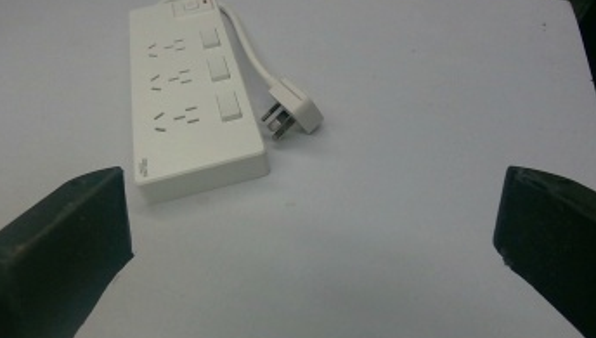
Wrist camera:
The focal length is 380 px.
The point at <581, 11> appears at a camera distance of 139.8 centimetres.
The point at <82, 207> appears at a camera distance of 6.8 centimetres.
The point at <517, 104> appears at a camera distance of 29.3 centimetres.
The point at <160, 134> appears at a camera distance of 25.2 centimetres.
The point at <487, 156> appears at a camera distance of 26.5 centimetres.
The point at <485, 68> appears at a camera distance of 31.8 centimetres.
